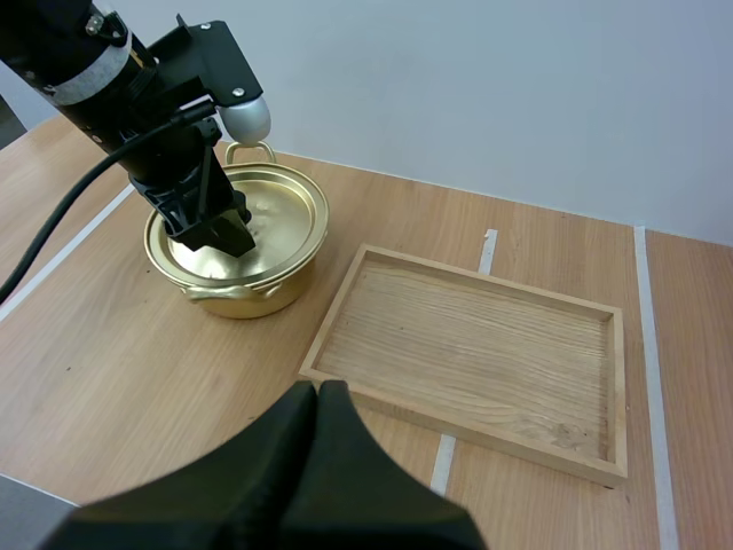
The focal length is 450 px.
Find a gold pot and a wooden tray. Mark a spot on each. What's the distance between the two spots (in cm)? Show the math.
Gold pot: at (253, 285), depth ≈ 36.7 cm
Wooden tray: at (502, 366), depth ≈ 39.4 cm
Difference across the image ≈ 22.5 cm
Depth difference = 39.4 − 36.7 = 2.7 cm
Distance = √(difference across the image² + depth difference²) = √(22.5² + 2.7²) = 22.7 cm
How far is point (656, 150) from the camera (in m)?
0.447
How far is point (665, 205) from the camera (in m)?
0.488
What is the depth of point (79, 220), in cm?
52.1
